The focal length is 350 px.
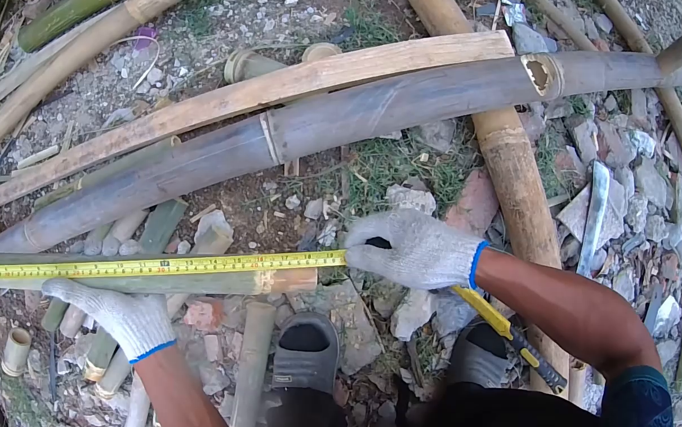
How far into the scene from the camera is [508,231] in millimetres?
538

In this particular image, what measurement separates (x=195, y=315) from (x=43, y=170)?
18.91 inches

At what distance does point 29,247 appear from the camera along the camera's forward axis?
1.397ft

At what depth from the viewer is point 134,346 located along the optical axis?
298 mm

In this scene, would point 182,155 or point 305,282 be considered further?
point 182,155

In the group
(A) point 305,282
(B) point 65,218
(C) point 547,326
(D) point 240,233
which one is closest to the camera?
(C) point 547,326

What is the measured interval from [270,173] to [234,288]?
0.919ft

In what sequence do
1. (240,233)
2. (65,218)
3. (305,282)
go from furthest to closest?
(240,233) > (65,218) > (305,282)

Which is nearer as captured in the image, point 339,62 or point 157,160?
point 157,160

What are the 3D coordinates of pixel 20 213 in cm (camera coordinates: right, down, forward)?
(-76.5, -1.8, 57.3)

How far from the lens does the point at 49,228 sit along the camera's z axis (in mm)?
424

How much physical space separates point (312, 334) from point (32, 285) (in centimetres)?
40.4

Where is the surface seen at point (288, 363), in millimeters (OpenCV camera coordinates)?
(-76, 236, 508)

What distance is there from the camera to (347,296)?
1.840 feet

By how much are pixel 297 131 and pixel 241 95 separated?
0.500ft

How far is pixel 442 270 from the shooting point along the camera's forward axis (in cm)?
32.3

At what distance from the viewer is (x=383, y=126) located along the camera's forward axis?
45.2cm

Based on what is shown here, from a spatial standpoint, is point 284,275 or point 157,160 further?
point 157,160

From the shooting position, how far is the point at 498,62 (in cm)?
43.0

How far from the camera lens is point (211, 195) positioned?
0.578 meters

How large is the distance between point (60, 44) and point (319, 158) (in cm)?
74.3

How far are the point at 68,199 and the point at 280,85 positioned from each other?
38.7cm

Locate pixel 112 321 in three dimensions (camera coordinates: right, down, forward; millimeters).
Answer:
(-231, 111, 287)
